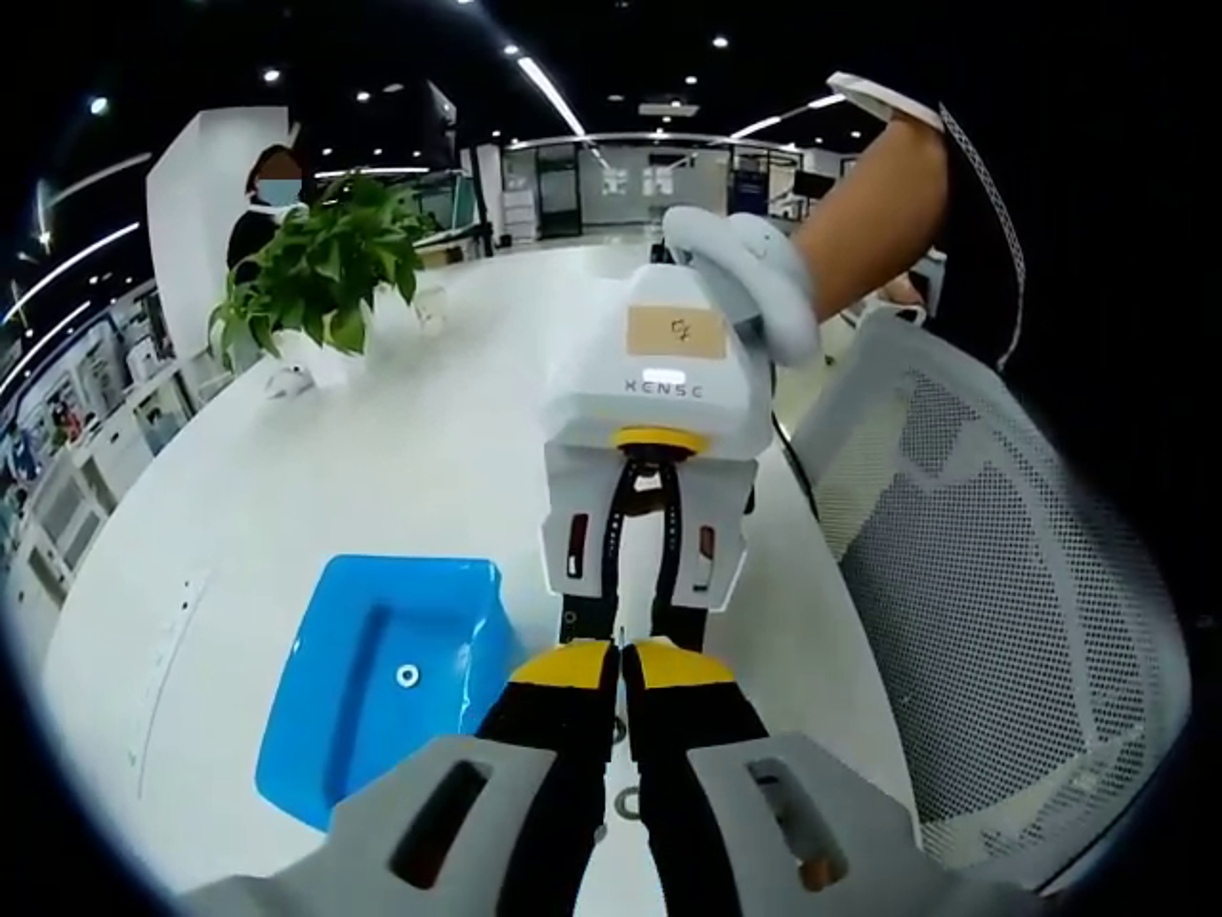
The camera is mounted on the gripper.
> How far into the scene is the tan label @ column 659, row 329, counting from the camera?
I'd estimate 9.8 cm.
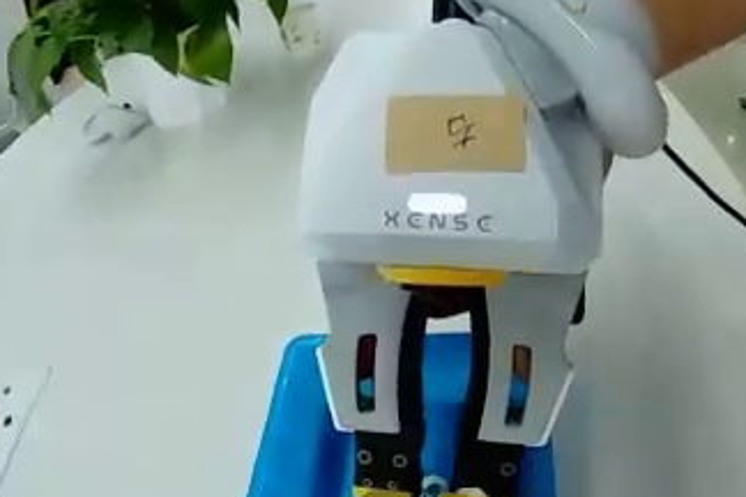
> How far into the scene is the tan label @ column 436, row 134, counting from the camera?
I'd estimate 8.6 cm.
